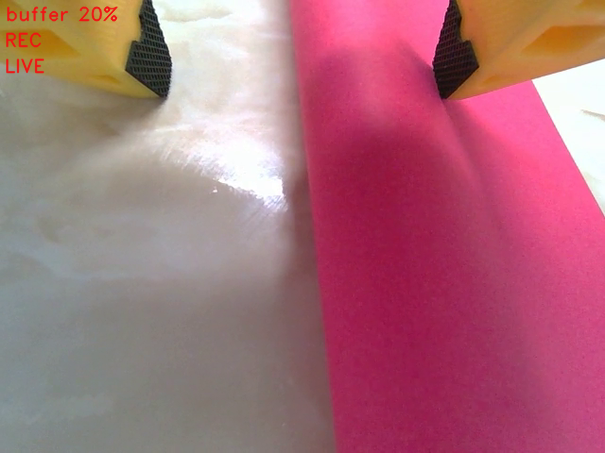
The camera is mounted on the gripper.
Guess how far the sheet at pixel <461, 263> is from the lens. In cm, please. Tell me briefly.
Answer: Depth: 7.3 cm.
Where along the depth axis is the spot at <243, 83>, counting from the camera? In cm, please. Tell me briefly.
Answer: I'd estimate 9.7 cm.
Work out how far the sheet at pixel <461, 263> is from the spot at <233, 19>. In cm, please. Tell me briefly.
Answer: Looks like 9.3 cm.
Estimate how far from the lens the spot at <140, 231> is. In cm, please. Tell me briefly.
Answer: Around 7.1 cm.
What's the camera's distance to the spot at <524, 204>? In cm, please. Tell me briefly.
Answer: I'd say 9.0 cm.
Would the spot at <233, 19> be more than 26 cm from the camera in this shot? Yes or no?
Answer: no
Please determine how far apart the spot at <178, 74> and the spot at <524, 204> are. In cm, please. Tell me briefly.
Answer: Somewhere around 9.2 cm.
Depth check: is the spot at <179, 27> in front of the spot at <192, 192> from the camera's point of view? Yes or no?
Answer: no
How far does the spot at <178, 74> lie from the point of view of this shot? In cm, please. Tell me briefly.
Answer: I'd say 9.3 cm.
